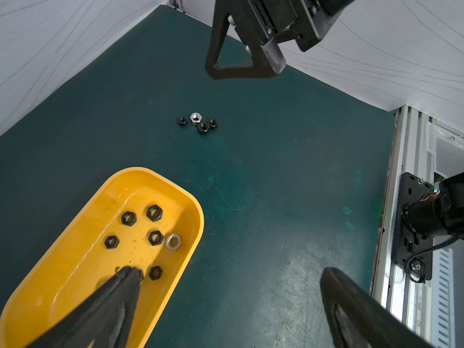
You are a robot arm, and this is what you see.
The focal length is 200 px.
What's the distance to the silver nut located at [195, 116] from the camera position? 42.1 centimeters
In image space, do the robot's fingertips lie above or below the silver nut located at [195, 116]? below
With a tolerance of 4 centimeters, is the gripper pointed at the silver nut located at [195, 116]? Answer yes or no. no
